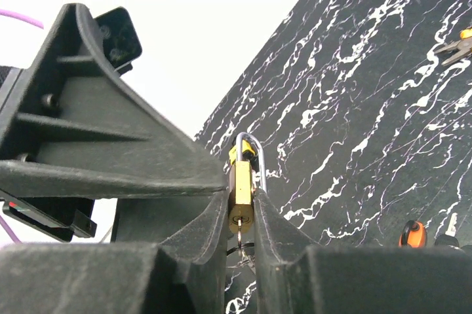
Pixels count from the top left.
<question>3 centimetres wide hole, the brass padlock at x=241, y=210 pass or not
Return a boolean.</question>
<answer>True</answer>
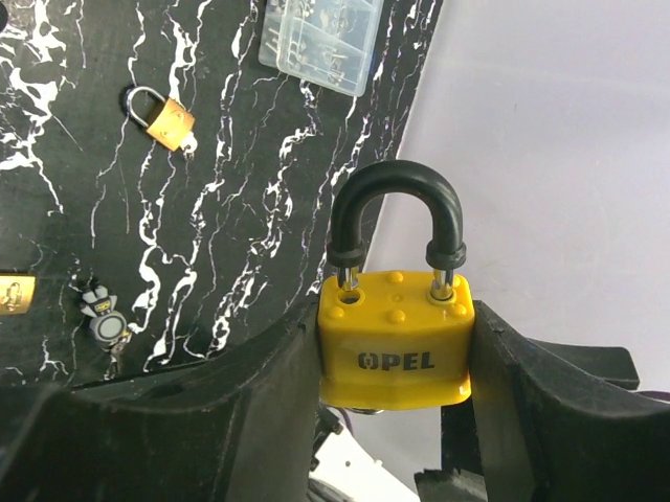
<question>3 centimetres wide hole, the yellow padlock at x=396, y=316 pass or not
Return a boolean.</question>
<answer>False</answer>
